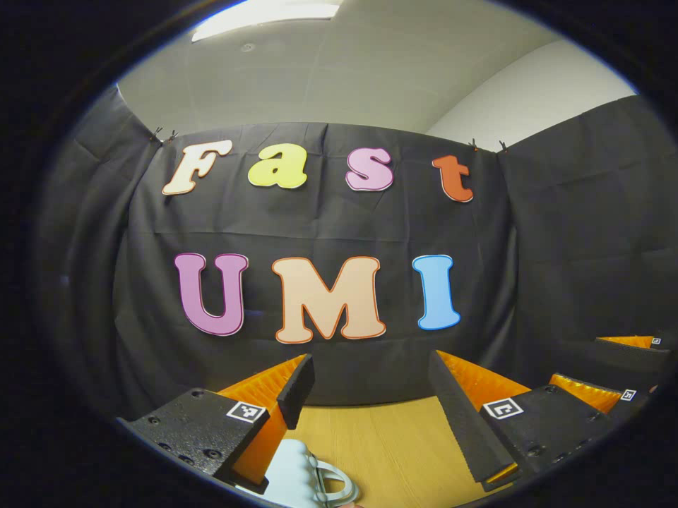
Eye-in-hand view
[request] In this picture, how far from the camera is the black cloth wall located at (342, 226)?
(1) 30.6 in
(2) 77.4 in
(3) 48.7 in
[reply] 1
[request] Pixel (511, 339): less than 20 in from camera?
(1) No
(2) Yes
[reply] 1
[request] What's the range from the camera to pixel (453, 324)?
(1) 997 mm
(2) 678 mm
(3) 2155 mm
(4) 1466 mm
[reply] 2
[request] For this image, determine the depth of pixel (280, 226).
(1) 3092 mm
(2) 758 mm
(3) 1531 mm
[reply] 2
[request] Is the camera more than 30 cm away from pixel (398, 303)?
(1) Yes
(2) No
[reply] 1
